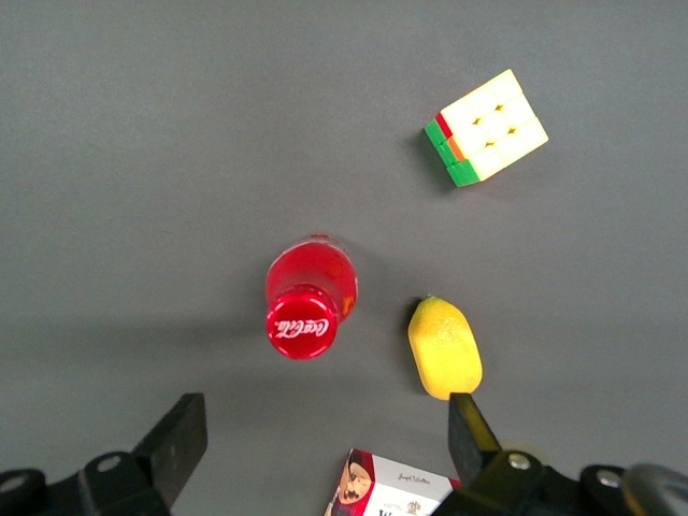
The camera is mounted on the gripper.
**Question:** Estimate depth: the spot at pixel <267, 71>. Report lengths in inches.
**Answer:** 12.6 in

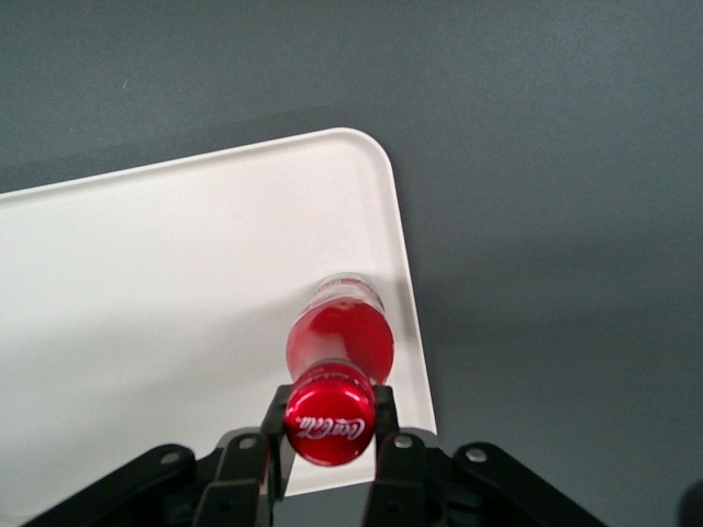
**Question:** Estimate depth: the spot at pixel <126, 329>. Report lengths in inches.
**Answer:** 12.2 in

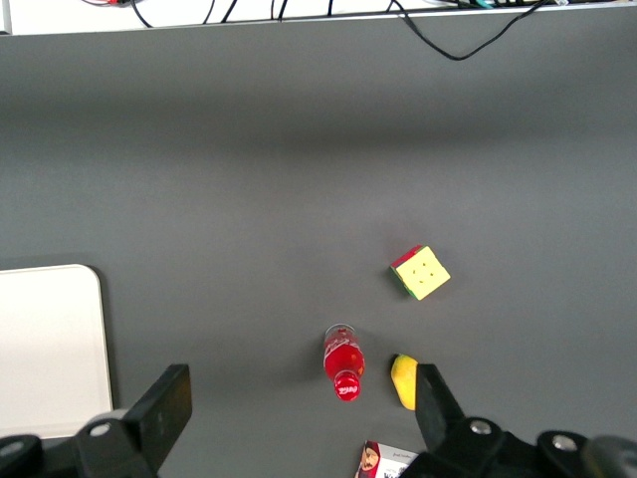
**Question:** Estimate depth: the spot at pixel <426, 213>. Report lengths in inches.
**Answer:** 23.4 in

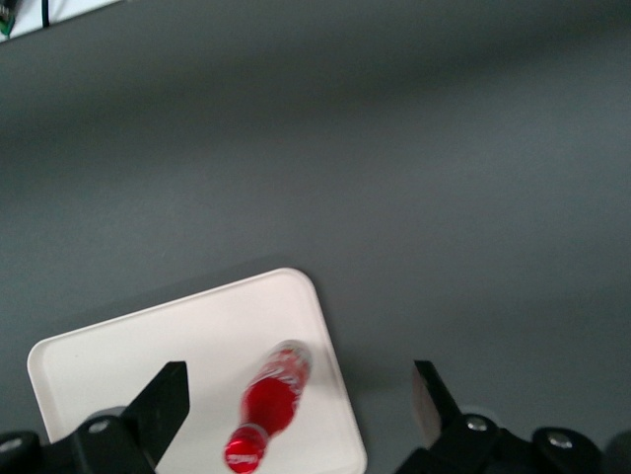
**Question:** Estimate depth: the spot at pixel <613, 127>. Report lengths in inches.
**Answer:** 15.7 in

